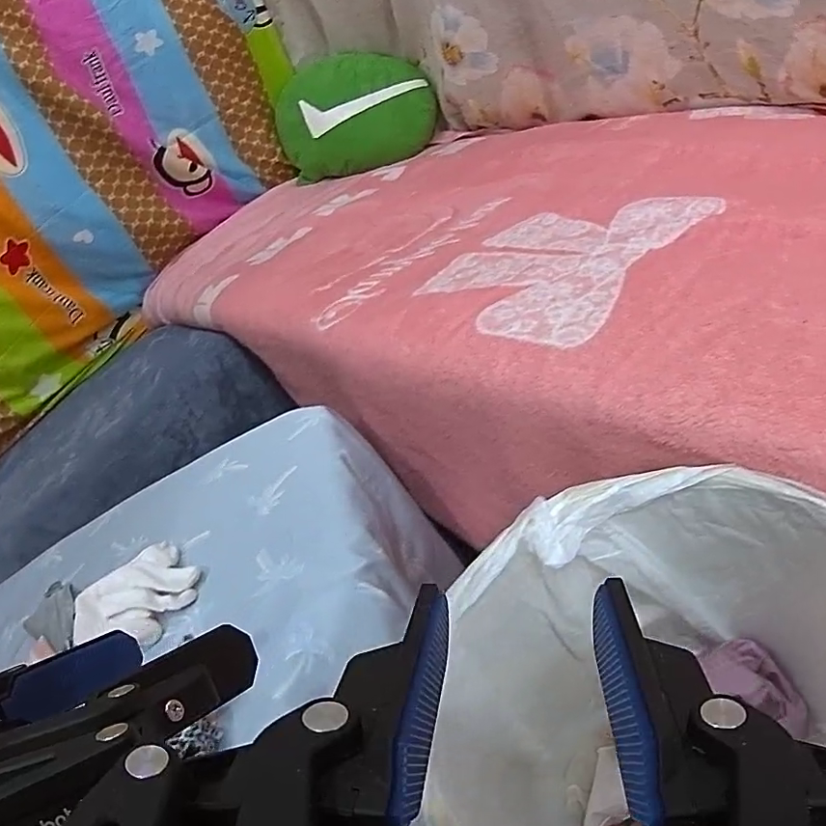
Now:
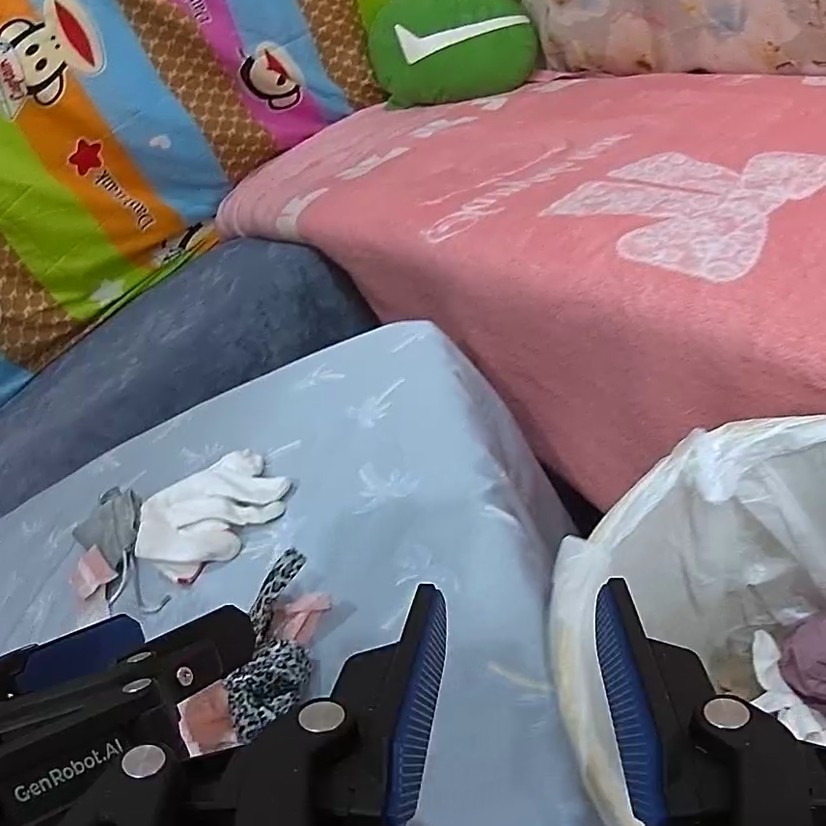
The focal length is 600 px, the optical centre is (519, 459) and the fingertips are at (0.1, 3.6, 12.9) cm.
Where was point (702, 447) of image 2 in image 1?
[540, 515]
